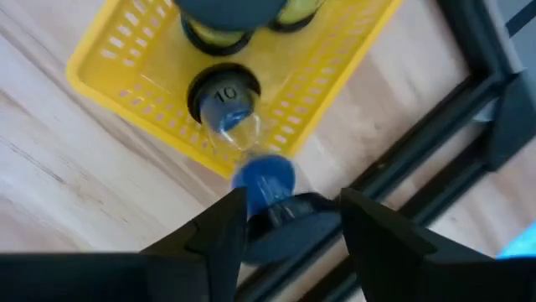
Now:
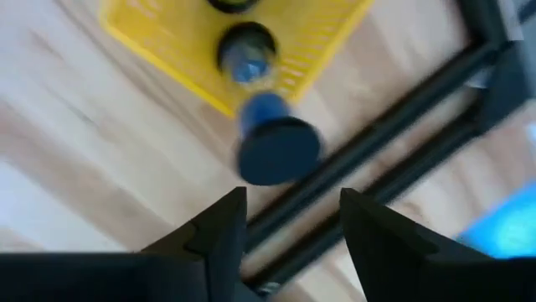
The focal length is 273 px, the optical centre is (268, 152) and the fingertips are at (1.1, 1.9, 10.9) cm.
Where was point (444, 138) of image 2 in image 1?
[455, 175]
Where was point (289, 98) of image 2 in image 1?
[287, 153]
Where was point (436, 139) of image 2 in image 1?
[446, 176]
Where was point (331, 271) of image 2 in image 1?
out of view
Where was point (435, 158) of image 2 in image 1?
[446, 196]
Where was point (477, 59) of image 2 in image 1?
[481, 92]
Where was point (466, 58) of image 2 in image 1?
[470, 91]
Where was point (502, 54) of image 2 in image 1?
[508, 86]
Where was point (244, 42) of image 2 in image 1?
[226, 86]
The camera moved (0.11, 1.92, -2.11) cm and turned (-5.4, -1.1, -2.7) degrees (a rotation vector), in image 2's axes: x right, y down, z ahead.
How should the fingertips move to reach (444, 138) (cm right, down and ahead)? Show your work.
Match in image 1: (455, 175)
Lens distortion: small
Without the rotation = (455, 175) rotated by (5.4, 1.1, 2.7) degrees = (461, 158)
Disparity in y = 158 - 138 = 20 px
Pixels from centre = 158 - 152 = 6 px
Depth = (focal length × move down - pixels from centre × move ahead) / disparity = (273 × 1.92 - 6 × (-2.11)) / 20 = (524.16 - (-12.66)) / 20 = 536.82 / 20 = 26.8 cm
Right of the camera ≈ 17.4 cm
Down from the camera ≈ -1.4 cm
From the fingertips = (right, down, depth) - fingertips = (17.4, -1.4, 26.8) - (1.1, 1.9, 10.9) = (16.3, -3.3, 15.9) cm
Between the fingers? no
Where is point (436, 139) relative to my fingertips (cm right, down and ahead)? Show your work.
Match in image 1: (446, 176)
Lens distortion: small
Without the rotation = (446, 176) rotated by (5.4, 1.1, 2.7) degrees = (452, 159)
Disparity in y = 159 - 139 = 20 px
Pixels from centre = 159 - 152 = 7 px
Depth = (focal length × move down - pixels from centre × move ahead) / disparity = (273 × 1.92 - 7 × (-2.11)) / 20 = (524.16 - (-14.77)) / 20 = 538.93 / 20 = 26.9 cm
Right of the camera = (x - centre x) × depth / focal length = (436 - 268) × 26.9 / 273 = 16.6 cm
Down from the camera = (y - centre y) × depth / focal length = (139 - 152) × 26.9 / 273 = -1.3 cm
From the fingertips = (right, down, depth) - fingertips = (16.6, -1.3, 26.9) - (1.1, 1.9, 10.9) = (15.5, -3.2, 16.0) cm
Between the fingers? no
